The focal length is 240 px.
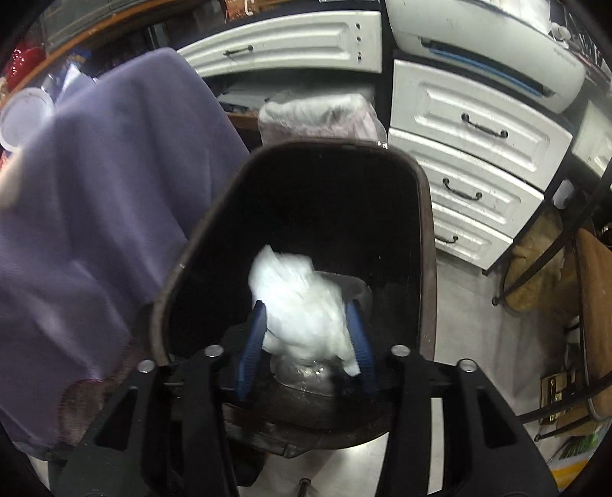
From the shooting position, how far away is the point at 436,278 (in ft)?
0.504

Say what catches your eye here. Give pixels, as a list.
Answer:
- crumpled white tissue (302, 298)

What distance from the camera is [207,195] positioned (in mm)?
294

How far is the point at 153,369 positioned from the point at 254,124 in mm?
787

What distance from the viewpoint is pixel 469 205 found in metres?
0.499

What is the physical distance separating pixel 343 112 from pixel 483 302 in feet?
2.406

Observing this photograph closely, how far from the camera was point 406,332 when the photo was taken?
16.3cm

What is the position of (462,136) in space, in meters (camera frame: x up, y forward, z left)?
(0.243, 0.390, -0.342)

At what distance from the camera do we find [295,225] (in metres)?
0.380

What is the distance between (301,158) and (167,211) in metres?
0.178

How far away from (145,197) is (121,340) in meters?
0.115

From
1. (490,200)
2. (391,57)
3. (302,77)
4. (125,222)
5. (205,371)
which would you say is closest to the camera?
(205,371)

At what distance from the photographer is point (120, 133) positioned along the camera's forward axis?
11.6 centimetres

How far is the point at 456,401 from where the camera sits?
5.3 centimetres

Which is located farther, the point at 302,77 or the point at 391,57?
the point at 302,77

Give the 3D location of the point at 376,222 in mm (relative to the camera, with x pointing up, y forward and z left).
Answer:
(36, 327, -101)

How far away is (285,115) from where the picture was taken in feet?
1.864

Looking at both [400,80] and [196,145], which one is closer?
[196,145]
